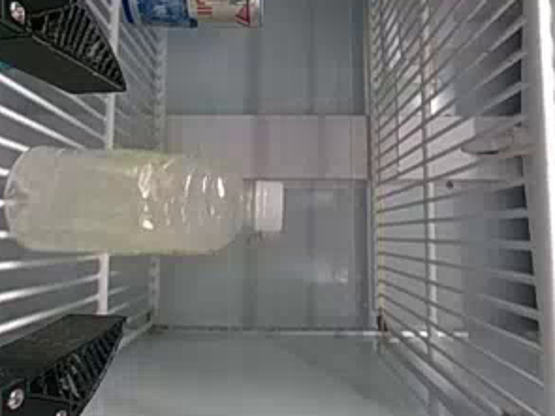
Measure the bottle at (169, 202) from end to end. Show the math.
Actual span ≈ 15.1 cm
Endpoints: (6, 198), (282, 206)
Apparent span = √((282 - 6)² + (206 - 198)²) = 276 px
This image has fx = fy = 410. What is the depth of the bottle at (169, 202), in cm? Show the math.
Distance from the camera = focal length × actual span / apparent span = 410 × 15.1 / 276 = 22.4 cm
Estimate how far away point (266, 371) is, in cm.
35.4
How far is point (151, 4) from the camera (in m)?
0.380
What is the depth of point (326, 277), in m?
0.538
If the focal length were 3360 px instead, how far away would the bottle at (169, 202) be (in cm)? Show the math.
Distance from the camera = focal length × actual span / apparent span = 3360 × 15.1 / 276 = 183.8 cm
